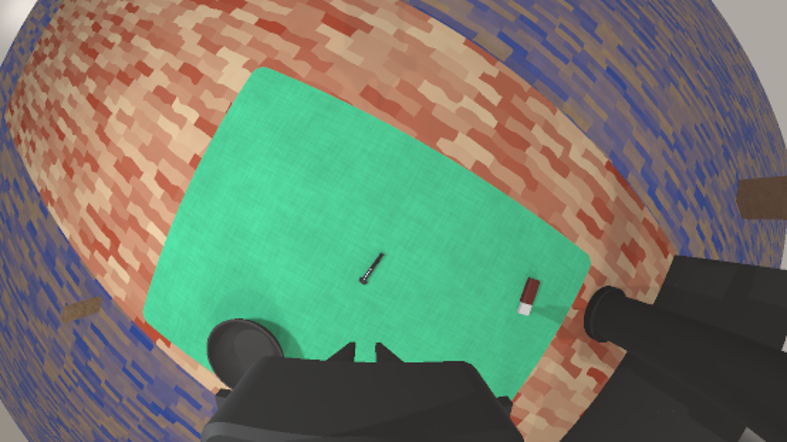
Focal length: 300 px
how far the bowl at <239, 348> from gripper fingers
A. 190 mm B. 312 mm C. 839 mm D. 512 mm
B
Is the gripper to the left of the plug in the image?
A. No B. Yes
B
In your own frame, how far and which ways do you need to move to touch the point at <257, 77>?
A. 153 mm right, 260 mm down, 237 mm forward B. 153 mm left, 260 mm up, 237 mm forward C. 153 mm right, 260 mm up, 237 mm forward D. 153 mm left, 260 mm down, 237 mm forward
B
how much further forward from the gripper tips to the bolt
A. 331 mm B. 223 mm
B
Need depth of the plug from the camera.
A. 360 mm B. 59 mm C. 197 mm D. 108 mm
A
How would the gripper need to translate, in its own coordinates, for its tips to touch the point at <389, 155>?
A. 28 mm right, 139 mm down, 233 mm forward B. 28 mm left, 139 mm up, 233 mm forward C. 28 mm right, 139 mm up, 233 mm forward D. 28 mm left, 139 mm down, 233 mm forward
C
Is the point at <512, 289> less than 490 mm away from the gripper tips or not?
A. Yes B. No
A
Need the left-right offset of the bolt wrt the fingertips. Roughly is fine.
5 mm right
